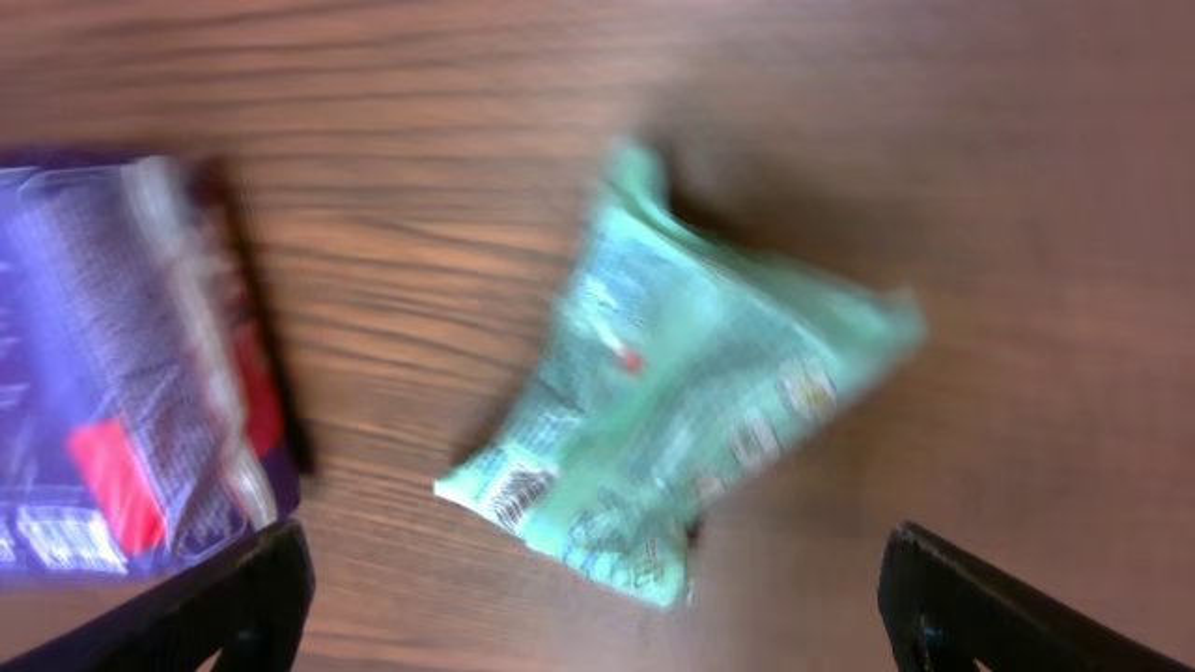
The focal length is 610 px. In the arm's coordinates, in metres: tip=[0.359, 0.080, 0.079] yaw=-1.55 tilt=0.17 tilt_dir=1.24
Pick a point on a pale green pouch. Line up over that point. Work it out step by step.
Pale green pouch: pixel (719, 346)
Where the gripper would land: (631, 387)
Gap right in the picture: about 0.020 m
Gap up in the picture: about 0.014 m
Picture right, in the arm's axes = (cos(yaw), sin(yaw)) = (cos(-1.55), sin(-1.55)) = (0.021, -1.000)
Picture up, in the arm's axes = (-sin(yaw), cos(yaw)) = (1.000, 0.021)
Move = gap right * picture right + gap up * picture up = 0.020 * (0.021, -1.000) + 0.014 * (1.000, 0.021) = (0.014, -0.020) m
Target = tip + move = (0.359, 0.080) + (0.014, -0.020) = (0.373, 0.060) m
Distance to move = sqrt(0.014^2 + (-0.020)^2) = 0.024 m
Already lined up (within 0.02 m)? 0.024 >= 0.02, so no
